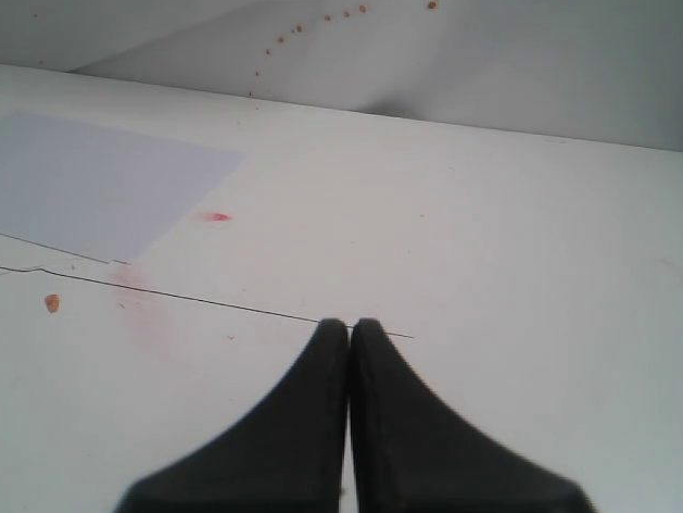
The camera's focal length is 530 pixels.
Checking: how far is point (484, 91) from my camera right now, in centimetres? About 66.9 centimetres.
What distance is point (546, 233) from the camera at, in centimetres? About 50.2 centimetres.
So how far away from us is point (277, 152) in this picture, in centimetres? About 60.0 centimetres.
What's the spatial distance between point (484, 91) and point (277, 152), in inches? About 10.9 inches.
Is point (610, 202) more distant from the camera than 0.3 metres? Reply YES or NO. YES.
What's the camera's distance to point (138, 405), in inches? About 12.8 inches.
